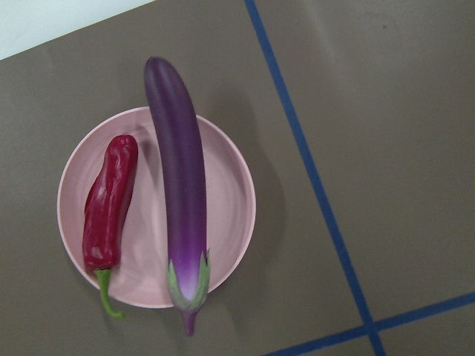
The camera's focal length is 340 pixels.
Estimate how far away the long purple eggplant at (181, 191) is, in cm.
31.9
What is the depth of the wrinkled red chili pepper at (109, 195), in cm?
33.0
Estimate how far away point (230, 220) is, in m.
0.352
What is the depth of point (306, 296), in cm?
34.5
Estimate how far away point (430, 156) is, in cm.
34.1
